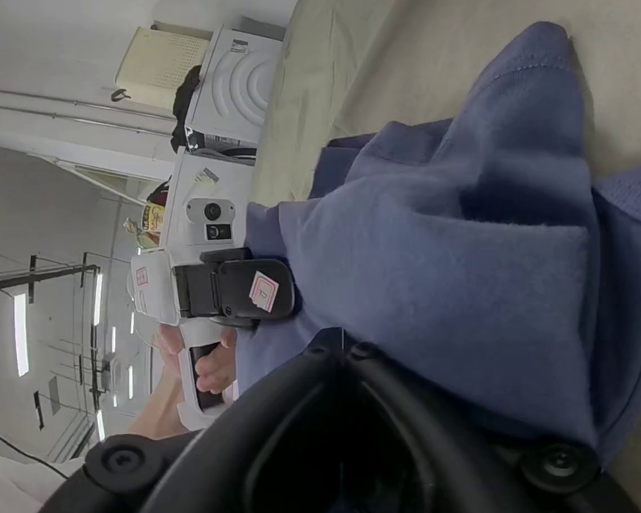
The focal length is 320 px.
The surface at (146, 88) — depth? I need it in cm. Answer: 130.8
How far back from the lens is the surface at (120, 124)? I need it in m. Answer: 1.892
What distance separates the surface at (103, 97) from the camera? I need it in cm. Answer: 181.8
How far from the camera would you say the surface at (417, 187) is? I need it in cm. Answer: 8.4
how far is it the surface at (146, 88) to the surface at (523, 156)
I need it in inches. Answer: 69.1
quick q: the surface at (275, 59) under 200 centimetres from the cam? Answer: yes
